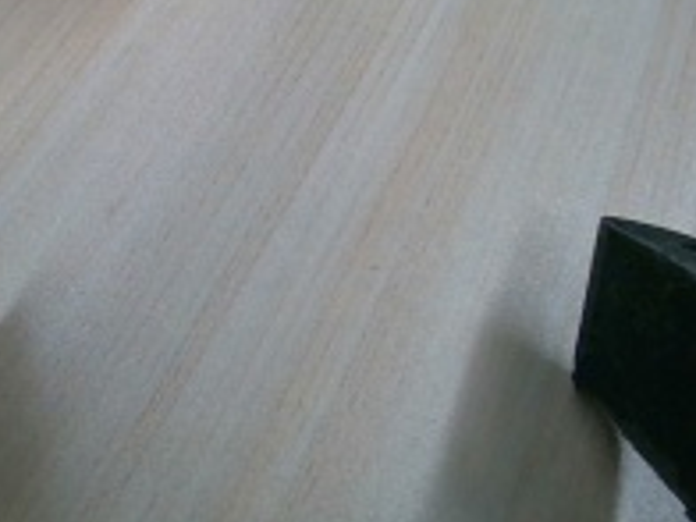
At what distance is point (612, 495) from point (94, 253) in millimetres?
75

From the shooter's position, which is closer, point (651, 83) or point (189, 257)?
point (189, 257)

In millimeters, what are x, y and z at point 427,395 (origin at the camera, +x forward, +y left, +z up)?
(106, -10, -18)

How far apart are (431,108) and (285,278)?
38mm

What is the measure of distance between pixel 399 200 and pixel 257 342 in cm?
3.1

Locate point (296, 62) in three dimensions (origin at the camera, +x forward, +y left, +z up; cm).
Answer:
(12.6, 0.9, 3.3)

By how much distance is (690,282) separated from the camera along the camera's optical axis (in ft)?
0.263

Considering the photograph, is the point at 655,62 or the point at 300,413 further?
the point at 655,62

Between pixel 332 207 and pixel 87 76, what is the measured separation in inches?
1.78

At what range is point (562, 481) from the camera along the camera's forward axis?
104 millimetres

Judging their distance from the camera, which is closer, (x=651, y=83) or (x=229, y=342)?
(x=229, y=342)

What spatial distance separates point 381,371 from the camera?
0.106 m

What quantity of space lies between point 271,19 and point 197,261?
0.153 feet

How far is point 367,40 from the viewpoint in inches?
5.12

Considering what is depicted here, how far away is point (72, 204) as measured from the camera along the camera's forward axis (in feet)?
0.357

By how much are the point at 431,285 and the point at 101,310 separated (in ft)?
0.152

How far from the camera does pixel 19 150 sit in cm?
11.1

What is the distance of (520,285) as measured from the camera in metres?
0.115

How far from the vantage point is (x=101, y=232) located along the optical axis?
108 mm

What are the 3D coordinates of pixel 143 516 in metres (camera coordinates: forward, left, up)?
(0.093, 0.025, -0.031)

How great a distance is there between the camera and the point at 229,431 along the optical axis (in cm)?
9.9
